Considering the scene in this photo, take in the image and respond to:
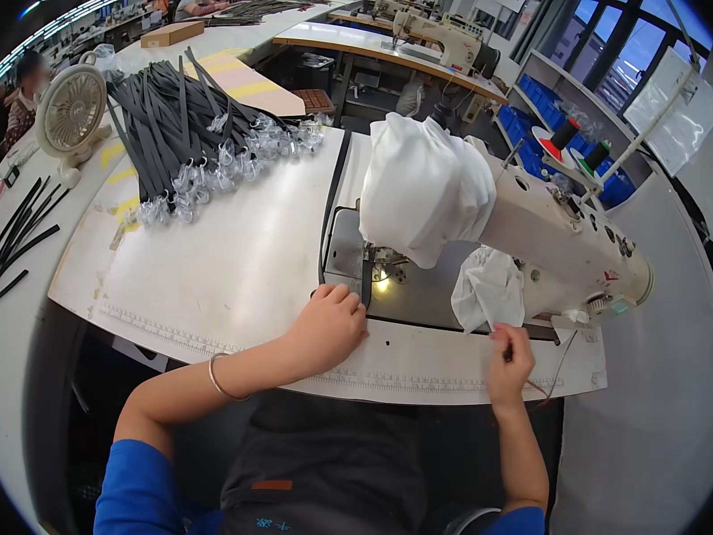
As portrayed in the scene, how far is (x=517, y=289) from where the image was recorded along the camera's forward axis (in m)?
0.398

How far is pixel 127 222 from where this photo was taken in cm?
33.4

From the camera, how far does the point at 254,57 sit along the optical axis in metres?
0.859

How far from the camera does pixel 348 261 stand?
0.405 meters

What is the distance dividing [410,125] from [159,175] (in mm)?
425

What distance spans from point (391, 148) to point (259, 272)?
245mm

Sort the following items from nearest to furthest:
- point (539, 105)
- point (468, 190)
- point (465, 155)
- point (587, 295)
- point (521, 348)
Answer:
point (468, 190) < point (465, 155) < point (521, 348) < point (587, 295) < point (539, 105)

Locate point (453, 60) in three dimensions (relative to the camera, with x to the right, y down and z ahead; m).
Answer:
(0.481, -1.027, 1.008)

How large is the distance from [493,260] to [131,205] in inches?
24.39

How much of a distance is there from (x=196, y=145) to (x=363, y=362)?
18.75 inches

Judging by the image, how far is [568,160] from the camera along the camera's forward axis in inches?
17.05

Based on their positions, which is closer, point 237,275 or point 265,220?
point 237,275

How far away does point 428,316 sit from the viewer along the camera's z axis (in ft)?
1.283

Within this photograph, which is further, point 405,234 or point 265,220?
point 265,220

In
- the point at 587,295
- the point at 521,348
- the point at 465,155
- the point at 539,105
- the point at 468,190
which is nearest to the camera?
the point at 468,190

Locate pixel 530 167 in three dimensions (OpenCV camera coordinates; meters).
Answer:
(1.287, -0.740, 1.632)

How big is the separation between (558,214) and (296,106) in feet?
1.978

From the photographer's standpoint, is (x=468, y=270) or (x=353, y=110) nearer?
(x=468, y=270)

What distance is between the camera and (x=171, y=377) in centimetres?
21.9

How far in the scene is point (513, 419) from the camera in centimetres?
27.8

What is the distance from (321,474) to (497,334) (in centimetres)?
34.4

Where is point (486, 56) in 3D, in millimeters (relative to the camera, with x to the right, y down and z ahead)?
(693, -1124, 1013)

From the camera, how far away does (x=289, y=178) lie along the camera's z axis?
462 mm
